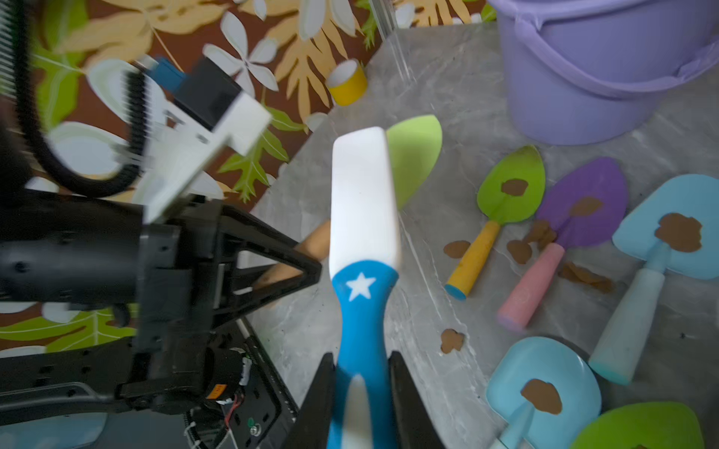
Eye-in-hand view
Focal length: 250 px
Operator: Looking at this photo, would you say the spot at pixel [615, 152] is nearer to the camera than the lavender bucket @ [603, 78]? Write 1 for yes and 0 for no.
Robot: 0
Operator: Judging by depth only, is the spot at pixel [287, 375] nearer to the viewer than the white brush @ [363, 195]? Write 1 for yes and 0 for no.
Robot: 0
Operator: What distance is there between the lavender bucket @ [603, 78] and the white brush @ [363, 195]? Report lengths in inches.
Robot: The distance is about 10.6 in.
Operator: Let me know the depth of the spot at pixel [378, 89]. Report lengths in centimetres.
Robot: The camera is 57.4 cm from the spot at pixel [378, 89].
